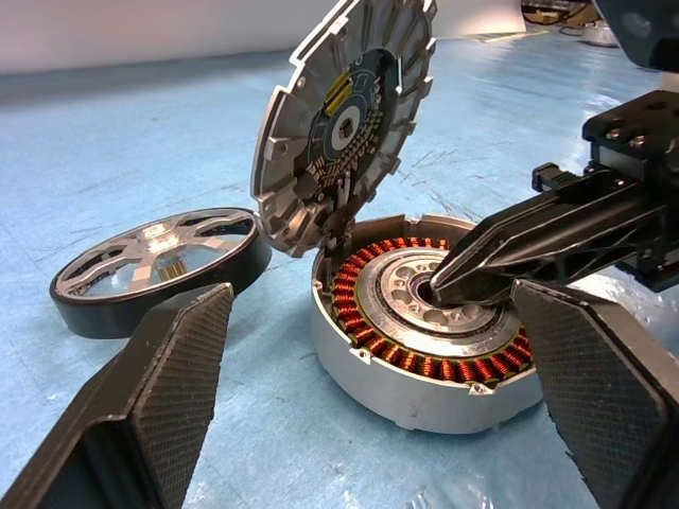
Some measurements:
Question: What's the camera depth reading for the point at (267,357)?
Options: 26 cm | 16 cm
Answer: 16 cm

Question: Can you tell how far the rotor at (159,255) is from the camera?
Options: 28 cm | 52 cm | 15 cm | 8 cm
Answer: 15 cm

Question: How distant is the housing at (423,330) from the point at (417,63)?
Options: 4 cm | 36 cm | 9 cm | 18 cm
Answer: 9 cm

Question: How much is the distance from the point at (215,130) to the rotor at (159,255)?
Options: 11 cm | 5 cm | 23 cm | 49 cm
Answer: 23 cm

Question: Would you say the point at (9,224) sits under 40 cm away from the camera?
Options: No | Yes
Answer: Yes

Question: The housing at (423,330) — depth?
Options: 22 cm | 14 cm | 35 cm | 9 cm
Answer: 14 cm

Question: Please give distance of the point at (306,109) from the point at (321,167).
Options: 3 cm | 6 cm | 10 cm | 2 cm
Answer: 3 cm

